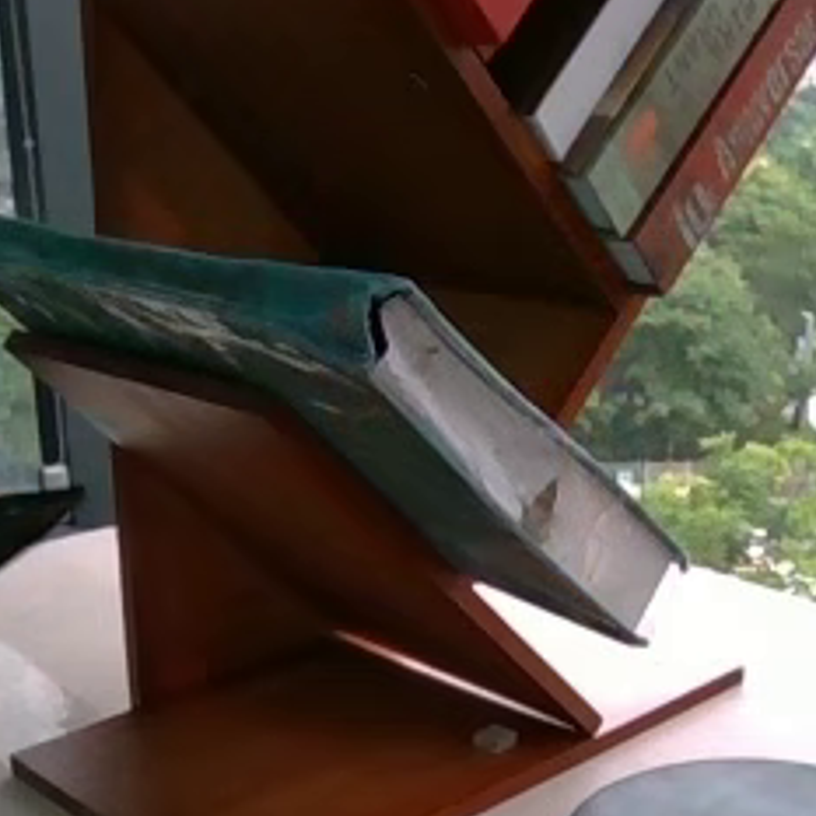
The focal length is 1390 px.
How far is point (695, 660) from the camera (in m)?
0.588
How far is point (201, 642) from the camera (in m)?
0.577
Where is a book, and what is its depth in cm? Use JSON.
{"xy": [355, 348], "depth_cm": 32.2}
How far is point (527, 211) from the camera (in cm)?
44.2
